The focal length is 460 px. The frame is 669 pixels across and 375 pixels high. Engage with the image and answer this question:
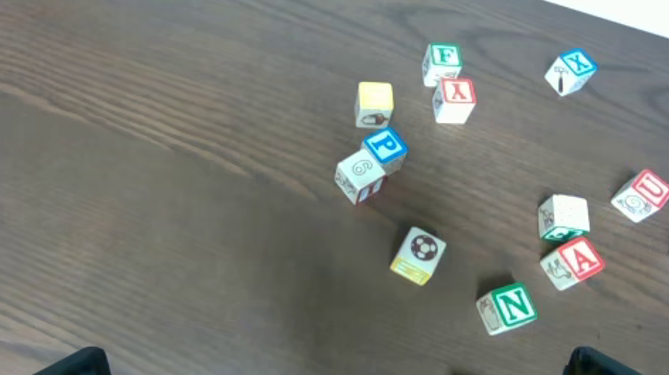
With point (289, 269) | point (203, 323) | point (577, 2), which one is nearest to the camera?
point (203, 323)

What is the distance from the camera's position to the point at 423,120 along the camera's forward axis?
452 mm

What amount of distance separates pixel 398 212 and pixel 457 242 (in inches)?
2.19

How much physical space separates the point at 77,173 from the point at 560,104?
0.47 meters

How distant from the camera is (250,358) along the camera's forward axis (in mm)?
332

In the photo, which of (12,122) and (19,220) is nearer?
(19,220)

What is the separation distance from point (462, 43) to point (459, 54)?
0.02m

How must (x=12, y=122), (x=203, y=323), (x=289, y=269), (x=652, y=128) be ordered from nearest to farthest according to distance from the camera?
(x=203, y=323), (x=289, y=269), (x=12, y=122), (x=652, y=128)

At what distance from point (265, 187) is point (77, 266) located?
0.16 metres

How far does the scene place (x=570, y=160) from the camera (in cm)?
44.6

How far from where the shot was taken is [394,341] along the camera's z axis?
0.35 metres

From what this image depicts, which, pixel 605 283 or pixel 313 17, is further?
pixel 313 17

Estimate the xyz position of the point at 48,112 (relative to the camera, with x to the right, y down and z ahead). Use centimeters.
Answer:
(-26.0, -6.8, 42.0)

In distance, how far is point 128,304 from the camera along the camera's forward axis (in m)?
0.34

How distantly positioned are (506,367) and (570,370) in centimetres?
29.1

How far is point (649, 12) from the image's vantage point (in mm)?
530

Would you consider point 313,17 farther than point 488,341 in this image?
Yes

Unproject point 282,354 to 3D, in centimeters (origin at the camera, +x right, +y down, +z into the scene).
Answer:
(-3.8, 12.5, 33.6)

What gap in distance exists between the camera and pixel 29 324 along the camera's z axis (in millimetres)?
331

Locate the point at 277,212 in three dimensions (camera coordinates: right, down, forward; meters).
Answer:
(-0.049, 0.022, 0.391)

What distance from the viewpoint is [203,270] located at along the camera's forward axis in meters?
0.36

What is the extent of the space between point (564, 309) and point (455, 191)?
0.13 meters

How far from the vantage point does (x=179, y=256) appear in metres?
0.36
